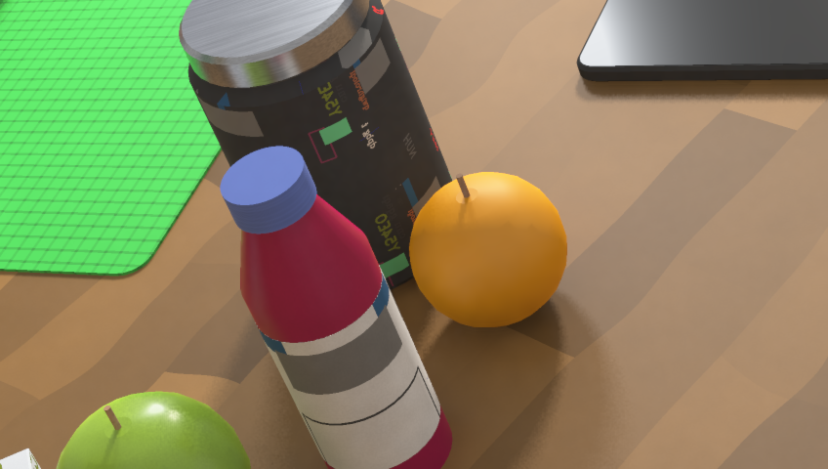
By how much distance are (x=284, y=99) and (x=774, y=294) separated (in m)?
0.197

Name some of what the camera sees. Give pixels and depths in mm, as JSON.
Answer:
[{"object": "bottle", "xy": [331, 320], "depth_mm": 770}]

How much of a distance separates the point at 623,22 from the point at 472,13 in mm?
88

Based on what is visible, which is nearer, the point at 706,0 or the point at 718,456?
the point at 718,456

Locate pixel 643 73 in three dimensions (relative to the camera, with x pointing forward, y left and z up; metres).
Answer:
(0.961, -0.098, 0.069)

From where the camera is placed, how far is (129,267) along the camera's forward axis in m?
0.980

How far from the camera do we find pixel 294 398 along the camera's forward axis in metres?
0.807

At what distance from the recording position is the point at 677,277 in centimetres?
86.6

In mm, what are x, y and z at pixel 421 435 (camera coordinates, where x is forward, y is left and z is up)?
(815, -3, -73)

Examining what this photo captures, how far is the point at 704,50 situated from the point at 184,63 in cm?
27.2

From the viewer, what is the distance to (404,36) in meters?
1.050

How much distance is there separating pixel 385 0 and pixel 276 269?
13.46 inches

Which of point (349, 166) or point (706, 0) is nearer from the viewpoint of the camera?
point (349, 166)

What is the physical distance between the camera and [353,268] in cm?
77.0

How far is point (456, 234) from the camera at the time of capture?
0.843 m

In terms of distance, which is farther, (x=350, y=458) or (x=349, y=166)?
(x=349, y=166)

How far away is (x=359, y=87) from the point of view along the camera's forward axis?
2.805 feet

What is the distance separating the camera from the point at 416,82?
1.019m
